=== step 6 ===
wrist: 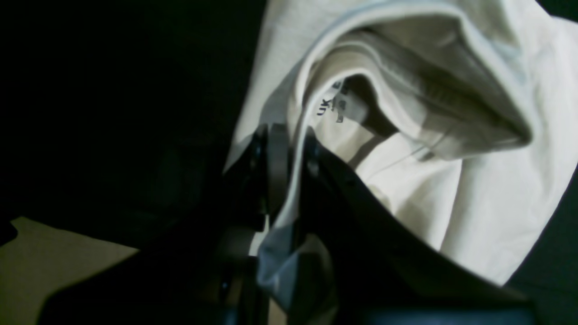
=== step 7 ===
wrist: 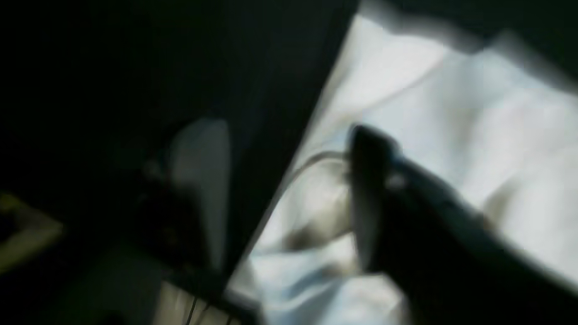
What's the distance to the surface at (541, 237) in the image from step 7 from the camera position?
Somewhere near 21.3 cm.
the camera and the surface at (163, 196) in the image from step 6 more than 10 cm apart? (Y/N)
Y
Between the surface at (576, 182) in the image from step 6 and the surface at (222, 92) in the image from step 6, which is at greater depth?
The farther one is the surface at (576, 182) in the image from step 6.
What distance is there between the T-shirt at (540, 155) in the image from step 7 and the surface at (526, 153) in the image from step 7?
They're about 0.9 cm apart.
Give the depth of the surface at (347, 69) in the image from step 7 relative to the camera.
It's about 21.9 cm away.
